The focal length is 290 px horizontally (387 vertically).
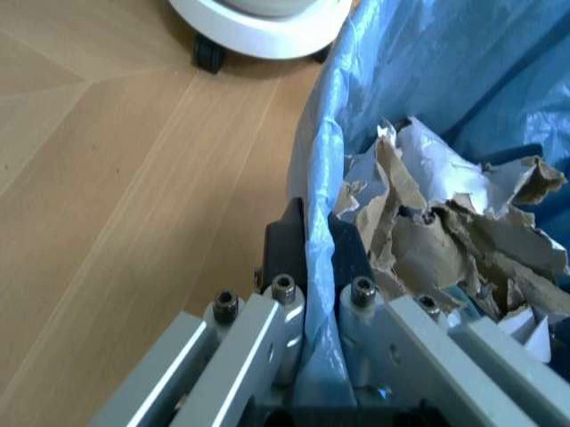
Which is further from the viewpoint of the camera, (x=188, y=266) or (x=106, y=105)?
(x=106, y=105)

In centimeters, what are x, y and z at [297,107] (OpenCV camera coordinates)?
(2.8, -15.5, 56.0)

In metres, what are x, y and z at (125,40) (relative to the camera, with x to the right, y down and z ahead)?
(-0.294, -0.242, 0.534)

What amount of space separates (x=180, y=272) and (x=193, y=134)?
184mm

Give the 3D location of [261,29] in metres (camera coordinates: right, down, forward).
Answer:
(-0.034, -0.225, 0.469)

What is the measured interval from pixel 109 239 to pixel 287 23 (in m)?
0.376

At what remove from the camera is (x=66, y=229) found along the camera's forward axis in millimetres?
391

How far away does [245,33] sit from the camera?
47.3 centimetres

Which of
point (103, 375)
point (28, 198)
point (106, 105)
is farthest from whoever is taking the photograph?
point (106, 105)

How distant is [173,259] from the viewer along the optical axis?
406mm

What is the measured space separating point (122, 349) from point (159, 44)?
41.8cm

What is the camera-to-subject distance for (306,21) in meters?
0.494

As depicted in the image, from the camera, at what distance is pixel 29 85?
461 mm

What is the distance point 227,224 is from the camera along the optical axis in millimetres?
441

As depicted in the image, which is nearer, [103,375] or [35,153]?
[103,375]

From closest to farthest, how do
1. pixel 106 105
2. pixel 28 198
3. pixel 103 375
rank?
1. pixel 103 375
2. pixel 28 198
3. pixel 106 105

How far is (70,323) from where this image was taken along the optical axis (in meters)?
0.352

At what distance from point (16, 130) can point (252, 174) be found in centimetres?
35.6

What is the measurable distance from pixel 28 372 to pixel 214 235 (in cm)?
24.3

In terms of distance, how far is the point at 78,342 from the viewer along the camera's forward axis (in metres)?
0.347

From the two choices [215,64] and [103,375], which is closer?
[103,375]

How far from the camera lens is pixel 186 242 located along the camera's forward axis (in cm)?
41.9

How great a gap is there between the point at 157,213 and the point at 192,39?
293 mm
